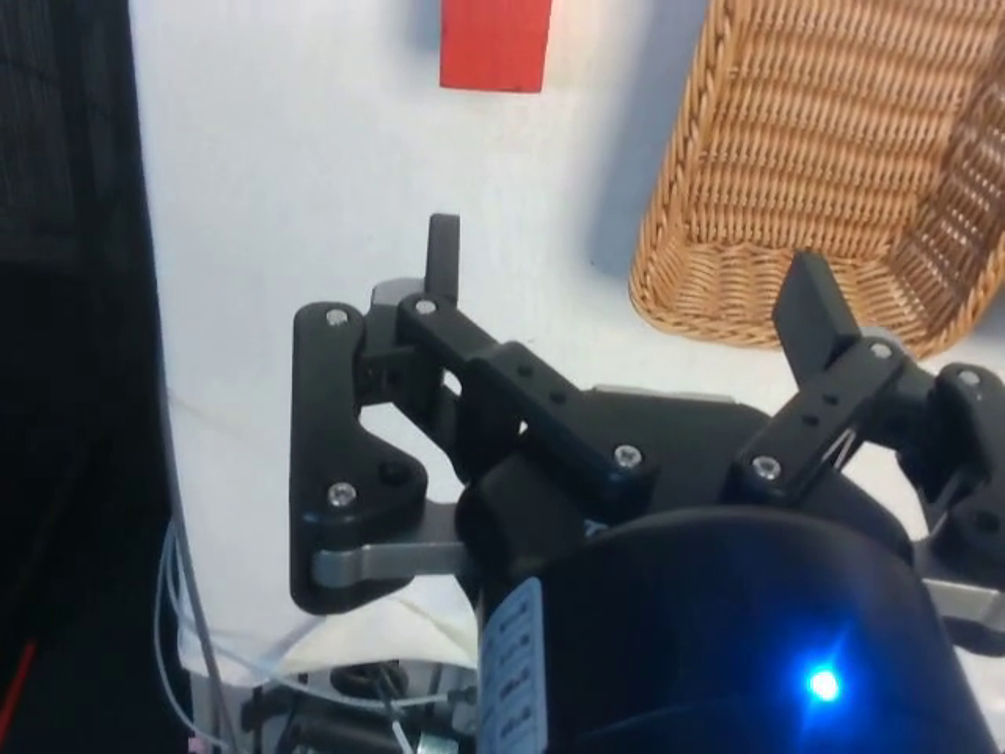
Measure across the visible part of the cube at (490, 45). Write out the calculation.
True size ≈ 4.9 cm
Edge pixels: (441, 44), (546, 47)
Apparent size = sqrt((546 - 441)^2 + (47 - 44)^2) = 105 px
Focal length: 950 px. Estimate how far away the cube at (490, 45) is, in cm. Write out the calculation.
Depth = focal length * true size / apparent size = 950 * 4.9 / 105 = 44.3 cm
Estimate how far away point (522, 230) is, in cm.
56.7
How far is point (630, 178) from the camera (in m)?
0.544
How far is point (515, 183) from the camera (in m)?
0.546
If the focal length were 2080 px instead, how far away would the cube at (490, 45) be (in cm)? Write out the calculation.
Depth = focal length * true size / apparent size = 2080 * 4.9 / 105 = 97.1 cm
